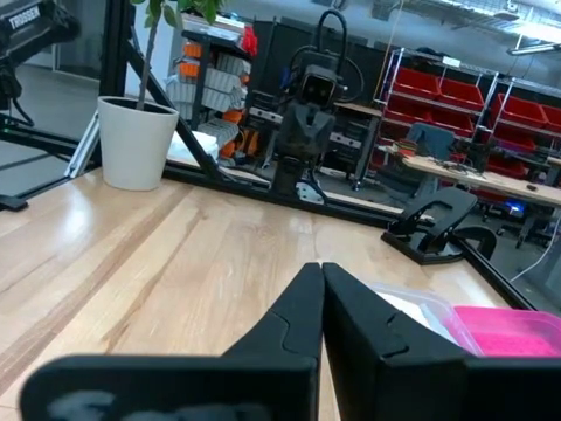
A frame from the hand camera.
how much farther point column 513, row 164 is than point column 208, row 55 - 100.8 cm.
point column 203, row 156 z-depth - 73.8 cm.
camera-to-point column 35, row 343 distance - 29.7 cm.
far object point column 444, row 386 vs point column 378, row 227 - Point column 378, row 227.
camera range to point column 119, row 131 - 60.0 cm.
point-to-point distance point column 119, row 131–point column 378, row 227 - 50.7 cm.
